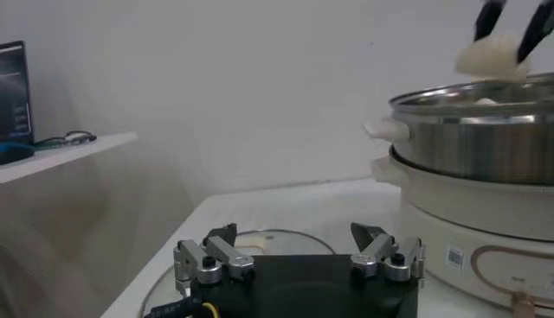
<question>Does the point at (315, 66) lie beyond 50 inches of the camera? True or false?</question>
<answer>False.</answer>
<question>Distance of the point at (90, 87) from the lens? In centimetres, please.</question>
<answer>75.1</answer>
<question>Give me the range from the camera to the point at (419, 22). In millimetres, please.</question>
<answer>630</answer>
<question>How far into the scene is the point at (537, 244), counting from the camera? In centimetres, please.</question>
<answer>25.5</answer>
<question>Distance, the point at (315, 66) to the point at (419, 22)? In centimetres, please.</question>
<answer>24.7</answer>
